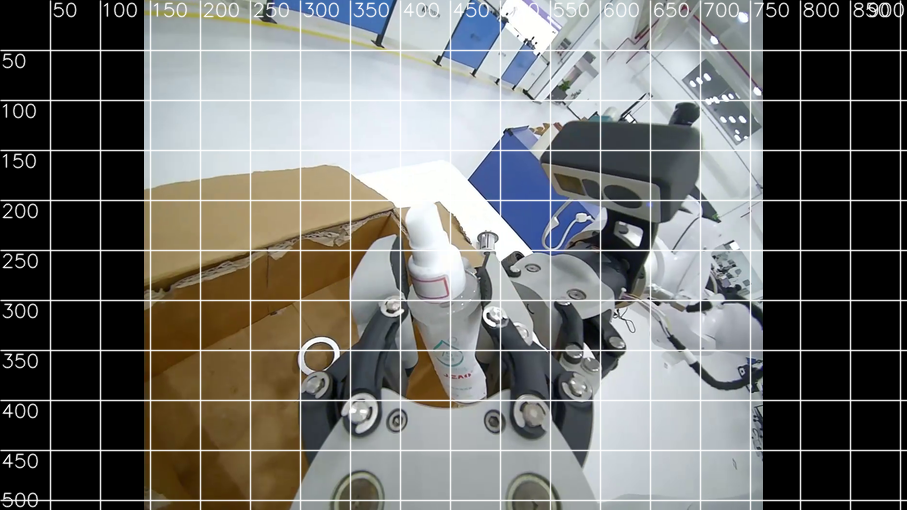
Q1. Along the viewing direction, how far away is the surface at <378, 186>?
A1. Depth: 55 centimeters.

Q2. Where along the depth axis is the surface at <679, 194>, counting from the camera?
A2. Depth: 9 centimeters.

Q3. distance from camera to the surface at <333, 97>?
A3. The camera is 182 centimeters from the surface at <333, 97>.

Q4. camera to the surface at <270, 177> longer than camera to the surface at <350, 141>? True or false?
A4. False

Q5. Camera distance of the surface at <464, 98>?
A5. 372 centimeters, roughly.

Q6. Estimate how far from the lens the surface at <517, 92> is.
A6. Looks like 565 centimeters.

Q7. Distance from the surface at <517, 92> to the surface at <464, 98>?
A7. My estimate is 289 centimeters.

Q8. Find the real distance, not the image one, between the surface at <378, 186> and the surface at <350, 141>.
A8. Best guess: 139 centimeters.

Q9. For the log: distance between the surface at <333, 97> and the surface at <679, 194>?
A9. 240 centimeters or so.

